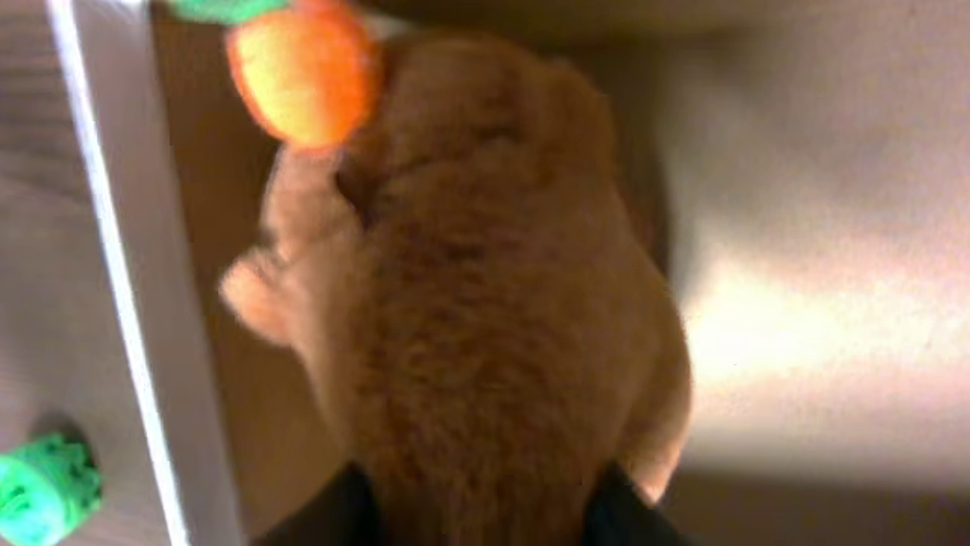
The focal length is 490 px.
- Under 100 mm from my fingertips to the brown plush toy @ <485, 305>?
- Yes.
